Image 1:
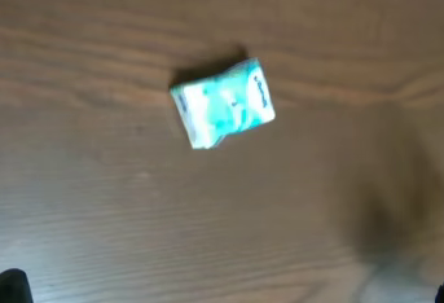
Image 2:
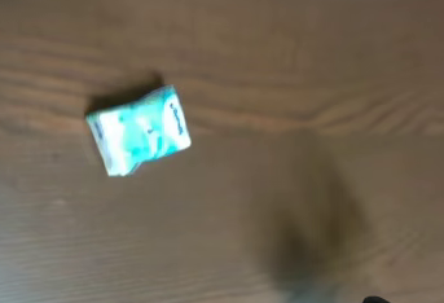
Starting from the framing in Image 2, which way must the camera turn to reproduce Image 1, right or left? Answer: left
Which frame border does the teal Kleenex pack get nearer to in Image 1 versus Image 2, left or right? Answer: right
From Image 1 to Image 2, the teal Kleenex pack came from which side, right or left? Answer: right
